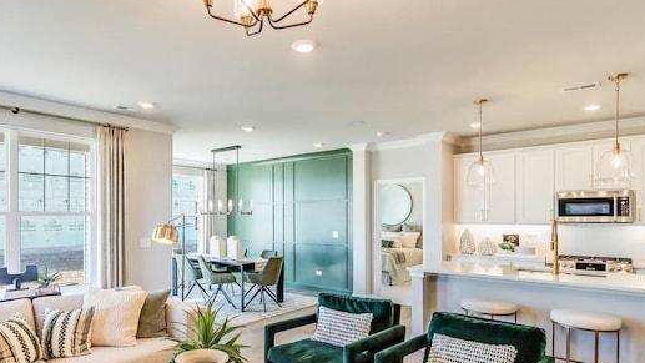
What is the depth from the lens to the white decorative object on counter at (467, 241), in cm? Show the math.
Edges: (467, 228), (467, 255)
Physical size across the line of sight ≈ 40.1 cm
Size in the image = 255 − 228 = 27 px
Focal length ≈ 410 px
Distance = focal length × physical size ÷ size in the image = 410 × 40.1 ÷ 27 = 608.9 cm
